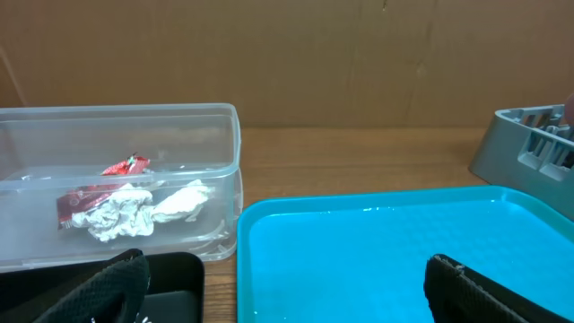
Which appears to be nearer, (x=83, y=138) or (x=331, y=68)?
(x=83, y=138)

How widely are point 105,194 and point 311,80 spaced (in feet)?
1.37

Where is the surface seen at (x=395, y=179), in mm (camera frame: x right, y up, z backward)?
(170, -27, -466)

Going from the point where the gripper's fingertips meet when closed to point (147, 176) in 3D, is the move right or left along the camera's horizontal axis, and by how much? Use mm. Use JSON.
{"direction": "left", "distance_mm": 122}

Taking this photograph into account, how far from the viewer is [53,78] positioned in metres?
0.53

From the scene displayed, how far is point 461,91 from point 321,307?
581 millimetres

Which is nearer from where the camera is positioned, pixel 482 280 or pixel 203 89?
pixel 482 280

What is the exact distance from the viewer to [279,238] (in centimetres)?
33.7

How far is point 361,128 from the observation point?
64.0cm

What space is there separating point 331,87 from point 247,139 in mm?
200

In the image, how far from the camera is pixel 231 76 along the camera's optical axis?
0.56 meters

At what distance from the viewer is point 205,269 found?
0.30 m

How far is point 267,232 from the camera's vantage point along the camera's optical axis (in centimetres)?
34.4

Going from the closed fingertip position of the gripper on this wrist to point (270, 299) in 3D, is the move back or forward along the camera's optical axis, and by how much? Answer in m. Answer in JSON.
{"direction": "forward", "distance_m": 0.173}

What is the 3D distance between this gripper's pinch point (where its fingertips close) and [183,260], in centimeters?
19.5

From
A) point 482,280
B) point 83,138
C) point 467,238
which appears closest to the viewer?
point 482,280

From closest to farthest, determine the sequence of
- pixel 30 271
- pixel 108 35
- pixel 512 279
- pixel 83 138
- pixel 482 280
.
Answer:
pixel 482 280
pixel 30 271
pixel 512 279
pixel 83 138
pixel 108 35

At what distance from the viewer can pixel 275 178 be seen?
0.45m

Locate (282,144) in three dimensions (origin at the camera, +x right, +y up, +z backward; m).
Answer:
(-0.012, 0.034, -0.556)

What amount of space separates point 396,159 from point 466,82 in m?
0.27

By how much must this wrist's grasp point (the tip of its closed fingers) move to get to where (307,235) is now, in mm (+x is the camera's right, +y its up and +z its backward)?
(23, -52, -248)

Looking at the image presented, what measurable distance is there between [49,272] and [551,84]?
92.6 cm

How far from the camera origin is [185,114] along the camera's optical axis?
40.9cm

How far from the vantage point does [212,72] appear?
0.56 meters

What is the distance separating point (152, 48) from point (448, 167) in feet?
1.87

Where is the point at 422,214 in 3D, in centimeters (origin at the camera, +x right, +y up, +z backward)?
(17.8, -6.9, -38.5)

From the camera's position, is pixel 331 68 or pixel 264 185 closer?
pixel 264 185
